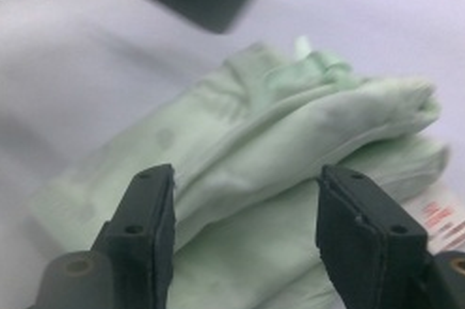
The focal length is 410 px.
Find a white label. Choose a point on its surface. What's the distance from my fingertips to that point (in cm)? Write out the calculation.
Where the fingertips would meet: at (242, 194), depth ≈ 11.2 cm
White label: at (450, 217), depth ≈ 15.5 cm
Forward = object depth − fingertip depth = 15.5 − 11.2 = 4.3 cm
Right of the fingertips ≈ 8.3 cm
Down from the fingertips ≈ 1.1 cm
Total distance = √(forward² + right² + down²) = √(4.3² + 8.3² + 1.1²) = 9.4 cm
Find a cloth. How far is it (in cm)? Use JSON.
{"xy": [302, 134], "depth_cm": 13.1}
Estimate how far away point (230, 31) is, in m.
0.242
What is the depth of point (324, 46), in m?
0.228
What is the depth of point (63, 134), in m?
0.200
